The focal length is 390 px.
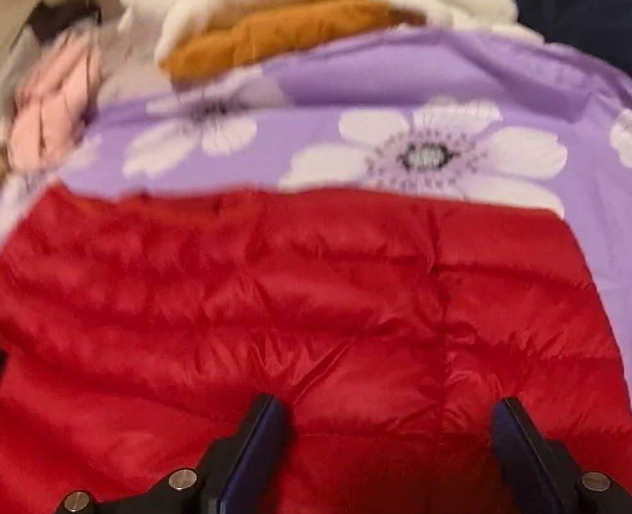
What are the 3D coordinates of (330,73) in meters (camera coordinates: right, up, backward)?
(0.008, 0.194, -0.388)

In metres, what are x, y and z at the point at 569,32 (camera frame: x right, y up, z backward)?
(0.251, 0.253, -0.308)

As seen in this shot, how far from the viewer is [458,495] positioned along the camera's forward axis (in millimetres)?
88

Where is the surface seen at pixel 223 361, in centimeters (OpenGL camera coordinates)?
(-3.2, -3.4, -12.9)

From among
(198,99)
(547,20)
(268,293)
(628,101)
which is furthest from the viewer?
(198,99)

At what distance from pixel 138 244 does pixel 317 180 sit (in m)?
0.16

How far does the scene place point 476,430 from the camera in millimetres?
98

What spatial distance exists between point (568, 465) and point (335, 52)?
42.1 centimetres

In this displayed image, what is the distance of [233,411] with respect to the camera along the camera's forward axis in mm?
122

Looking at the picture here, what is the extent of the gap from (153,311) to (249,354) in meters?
0.05

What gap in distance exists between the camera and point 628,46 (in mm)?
260

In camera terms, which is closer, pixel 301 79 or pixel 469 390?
pixel 469 390

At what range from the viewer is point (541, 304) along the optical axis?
0.12 m

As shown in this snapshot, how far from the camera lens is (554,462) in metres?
0.07

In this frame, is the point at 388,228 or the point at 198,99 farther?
the point at 198,99

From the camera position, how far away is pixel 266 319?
0.454ft

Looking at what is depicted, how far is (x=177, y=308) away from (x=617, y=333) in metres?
0.19

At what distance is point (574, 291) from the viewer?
4.71 inches

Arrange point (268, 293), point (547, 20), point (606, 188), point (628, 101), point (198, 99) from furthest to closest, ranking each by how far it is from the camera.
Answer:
point (198, 99) > point (547, 20) > point (628, 101) > point (606, 188) > point (268, 293)

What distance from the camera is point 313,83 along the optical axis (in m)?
0.40

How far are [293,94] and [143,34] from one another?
0.32 metres

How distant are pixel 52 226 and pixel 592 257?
321mm

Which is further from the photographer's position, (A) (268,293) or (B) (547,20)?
(B) (547,20)
